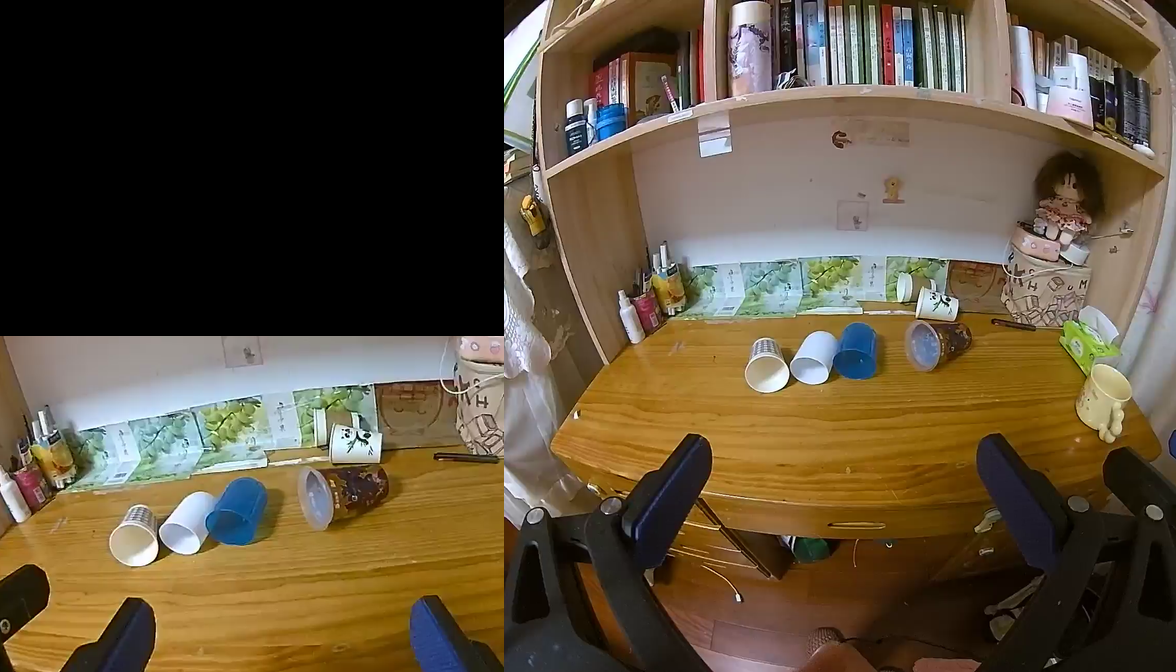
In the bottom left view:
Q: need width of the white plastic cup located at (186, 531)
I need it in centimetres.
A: Approx. 5.8 cm
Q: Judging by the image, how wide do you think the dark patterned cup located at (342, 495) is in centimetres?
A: Approx. 7.1 cm
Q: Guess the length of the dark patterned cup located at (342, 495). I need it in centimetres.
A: Approx. 12.8 cm
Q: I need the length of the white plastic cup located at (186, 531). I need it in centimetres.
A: Approx. 9.8 cm
